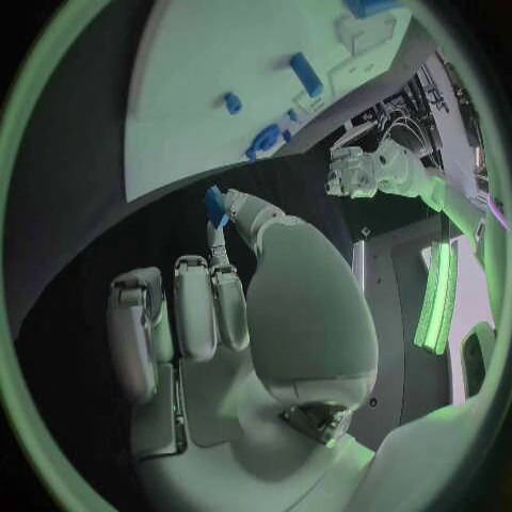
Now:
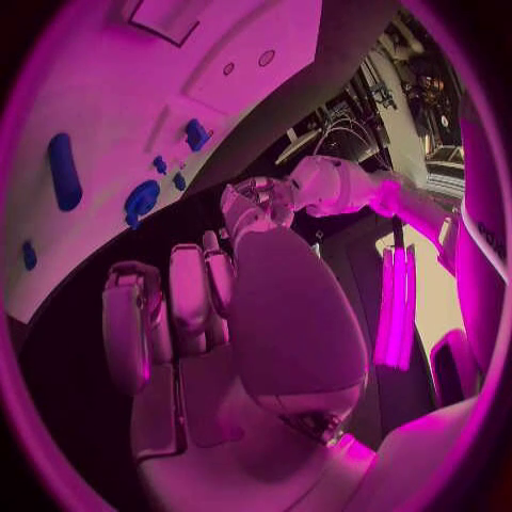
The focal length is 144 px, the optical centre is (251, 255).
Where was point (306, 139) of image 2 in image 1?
[362, 129]
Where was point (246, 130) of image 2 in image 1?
[332, 111]
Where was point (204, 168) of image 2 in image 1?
[296, 134]
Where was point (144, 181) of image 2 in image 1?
[272, 124]
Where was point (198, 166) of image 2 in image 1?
[295, 131]
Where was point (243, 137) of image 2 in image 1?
[328, 116]
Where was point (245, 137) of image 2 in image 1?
[329, 116]
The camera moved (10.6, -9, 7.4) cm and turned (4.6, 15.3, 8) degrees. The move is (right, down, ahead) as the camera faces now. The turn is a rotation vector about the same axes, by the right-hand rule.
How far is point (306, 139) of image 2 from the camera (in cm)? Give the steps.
Same point in image 1: (362, 129)
Lens distortion: too large to triangulate
Depth by eye ≈ 120.8 cm
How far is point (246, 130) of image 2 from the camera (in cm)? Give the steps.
Same point in image 1: (332, 111)
Lens distortion: too large to triangulate
Depth by eye ≈ 28.3 cm
